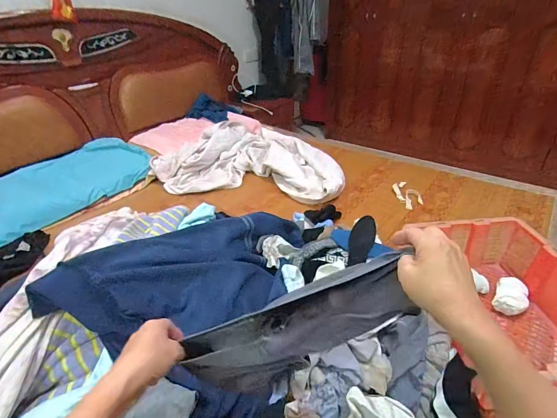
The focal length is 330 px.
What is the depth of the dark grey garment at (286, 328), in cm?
44.0
